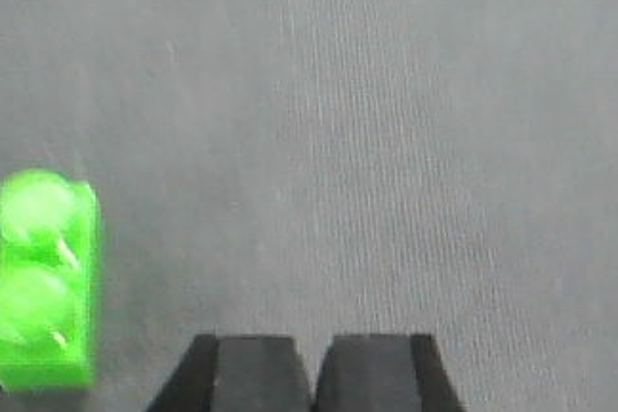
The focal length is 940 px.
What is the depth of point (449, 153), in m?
0.385
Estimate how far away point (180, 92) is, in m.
0.388
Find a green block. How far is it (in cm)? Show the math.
Pixel: (41, 290)
Endpoints: (35, 387), (45, 170)
Span in pixels = √((45 - 35)² + (387 - 170)²) = 217 px
Actual span ≈ 7.4 cm
Distance from the camera = focal length · actual span / span in pixels = 940 · 7.4 / 217 = 32.1 cm
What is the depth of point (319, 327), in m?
0.347
